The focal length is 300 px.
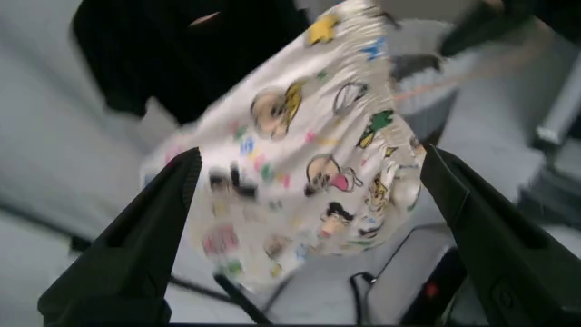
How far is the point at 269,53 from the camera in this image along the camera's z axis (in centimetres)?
54.5

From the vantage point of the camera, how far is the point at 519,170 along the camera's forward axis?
1082mm

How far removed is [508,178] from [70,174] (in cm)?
178.6

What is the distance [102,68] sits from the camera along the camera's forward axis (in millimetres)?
591

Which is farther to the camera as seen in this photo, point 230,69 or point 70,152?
point 70,152

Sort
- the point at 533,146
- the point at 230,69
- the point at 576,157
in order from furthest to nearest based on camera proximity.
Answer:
1. the point at 533,146
2. the point at 230,69
3. the point at 576,157

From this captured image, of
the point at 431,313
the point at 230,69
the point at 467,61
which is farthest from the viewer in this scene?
the point at 467,61

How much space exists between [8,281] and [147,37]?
1445 mm

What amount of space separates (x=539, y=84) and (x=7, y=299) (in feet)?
8.17

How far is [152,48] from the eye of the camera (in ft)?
1.79

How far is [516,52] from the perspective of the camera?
1356 mm

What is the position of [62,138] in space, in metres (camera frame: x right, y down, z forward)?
(-0.930, -0.112, 1.181)

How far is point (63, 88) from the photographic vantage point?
1.10 m

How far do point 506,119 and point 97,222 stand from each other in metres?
1.88

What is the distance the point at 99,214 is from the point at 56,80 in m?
0.64

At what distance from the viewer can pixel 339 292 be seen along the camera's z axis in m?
1.06

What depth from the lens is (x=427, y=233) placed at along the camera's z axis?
32.72 inches

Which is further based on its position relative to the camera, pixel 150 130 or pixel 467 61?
pixel 150 130

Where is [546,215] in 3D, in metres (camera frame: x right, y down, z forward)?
(0.334, 0.065, 0.378)

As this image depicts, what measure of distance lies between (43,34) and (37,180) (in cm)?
57.2

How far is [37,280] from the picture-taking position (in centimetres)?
136.4

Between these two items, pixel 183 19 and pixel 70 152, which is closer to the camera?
pixel 183 19

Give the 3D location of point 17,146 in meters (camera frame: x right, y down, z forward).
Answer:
(-1.024, -0.073, 1.086)
